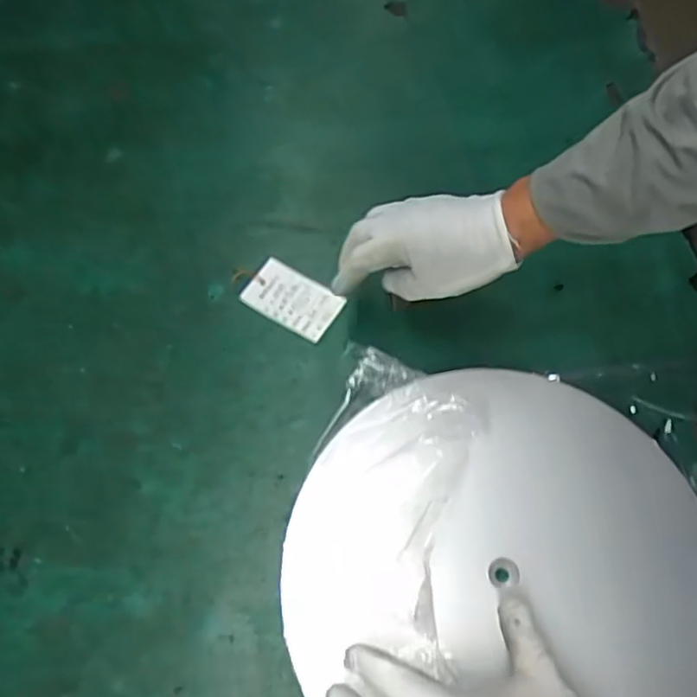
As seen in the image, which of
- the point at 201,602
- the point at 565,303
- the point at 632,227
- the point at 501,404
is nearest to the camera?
the point at 632,227

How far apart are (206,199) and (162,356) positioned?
17.5 cm

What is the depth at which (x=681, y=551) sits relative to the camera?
50.2cm

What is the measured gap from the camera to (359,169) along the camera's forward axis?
0.653 metres

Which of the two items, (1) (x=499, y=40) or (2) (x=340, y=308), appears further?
(1) (x=499, y=40)

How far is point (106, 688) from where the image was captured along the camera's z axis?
1.459 feet

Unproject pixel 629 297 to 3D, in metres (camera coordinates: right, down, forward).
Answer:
(0.267, -0.049, 0.592)

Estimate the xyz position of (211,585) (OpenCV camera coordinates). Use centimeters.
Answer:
(-10.5, 18.1, 47.8)

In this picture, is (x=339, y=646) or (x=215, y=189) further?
(x=215, y=189)

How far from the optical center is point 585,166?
411 millimetres

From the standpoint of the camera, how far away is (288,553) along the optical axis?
1.579 feet

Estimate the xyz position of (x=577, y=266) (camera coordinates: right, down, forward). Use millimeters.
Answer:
(220, -79, 599)

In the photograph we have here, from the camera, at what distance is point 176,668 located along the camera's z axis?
45.3cm

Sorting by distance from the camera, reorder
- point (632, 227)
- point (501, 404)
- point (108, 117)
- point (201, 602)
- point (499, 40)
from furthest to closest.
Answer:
point (499, 40) → point (108, 117) → point (501, 404) → point (201, 602) → point (632, 227)

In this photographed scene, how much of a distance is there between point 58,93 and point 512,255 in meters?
0.515

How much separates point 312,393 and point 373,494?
0.334 feet

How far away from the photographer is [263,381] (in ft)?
1.815

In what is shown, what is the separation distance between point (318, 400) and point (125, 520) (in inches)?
7.19

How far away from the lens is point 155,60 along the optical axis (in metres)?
0.697

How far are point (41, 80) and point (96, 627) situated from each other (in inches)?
21.57

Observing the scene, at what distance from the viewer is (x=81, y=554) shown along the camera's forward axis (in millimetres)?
485

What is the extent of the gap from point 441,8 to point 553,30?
0.136 m
